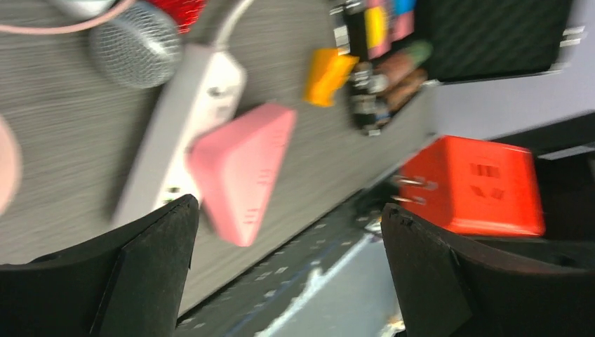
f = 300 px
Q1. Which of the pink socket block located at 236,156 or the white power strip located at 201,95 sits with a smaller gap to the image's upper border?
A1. The white power strip.

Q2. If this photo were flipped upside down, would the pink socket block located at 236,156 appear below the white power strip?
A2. No.

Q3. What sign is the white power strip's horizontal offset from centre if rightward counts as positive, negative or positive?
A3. Negative.

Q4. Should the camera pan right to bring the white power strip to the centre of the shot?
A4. No.

